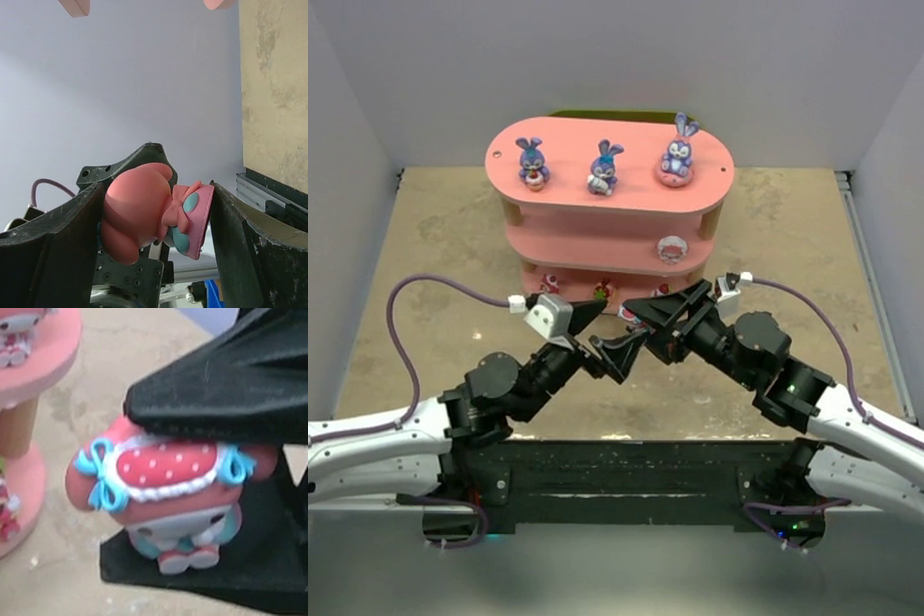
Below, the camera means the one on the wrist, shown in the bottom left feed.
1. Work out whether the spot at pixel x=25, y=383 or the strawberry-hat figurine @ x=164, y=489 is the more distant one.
spot at pixel x=25, y=383
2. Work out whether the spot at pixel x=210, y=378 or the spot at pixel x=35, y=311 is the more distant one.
spot at pixel x=35, y=311
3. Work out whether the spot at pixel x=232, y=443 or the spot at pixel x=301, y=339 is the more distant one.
spot at pixel x=301, y=339
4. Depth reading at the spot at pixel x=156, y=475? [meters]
0.144
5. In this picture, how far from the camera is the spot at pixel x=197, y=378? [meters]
0.145
